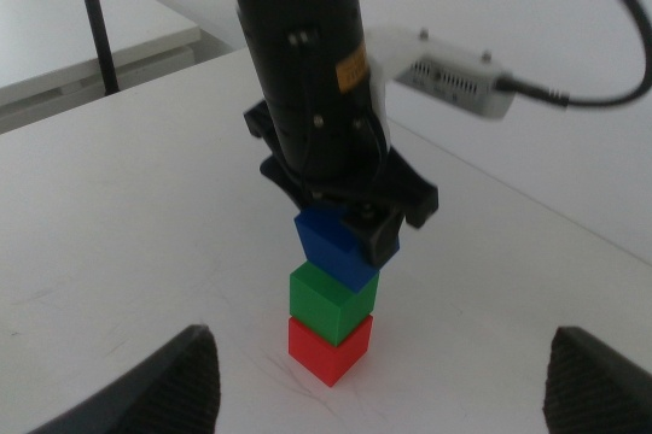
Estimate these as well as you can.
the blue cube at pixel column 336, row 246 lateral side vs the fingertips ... left
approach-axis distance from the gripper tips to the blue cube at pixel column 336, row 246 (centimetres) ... 22.5
